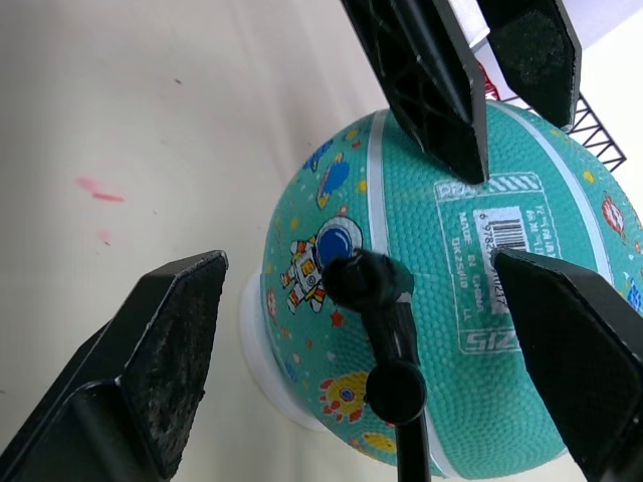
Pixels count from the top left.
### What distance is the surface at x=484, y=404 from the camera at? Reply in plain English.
Looks like 103 millimetres.

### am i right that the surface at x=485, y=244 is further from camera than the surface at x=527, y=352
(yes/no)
yes

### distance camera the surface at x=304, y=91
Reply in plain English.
Approximately 380 millimetres.

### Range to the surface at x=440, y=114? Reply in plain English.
Around 109 millimetres.

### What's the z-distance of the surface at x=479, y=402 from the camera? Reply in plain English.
The depth is 103 millimetres.

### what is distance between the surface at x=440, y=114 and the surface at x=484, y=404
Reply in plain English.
Looks like 79 millimetres.

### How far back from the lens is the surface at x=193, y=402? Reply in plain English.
Maybe 79 millimetres.

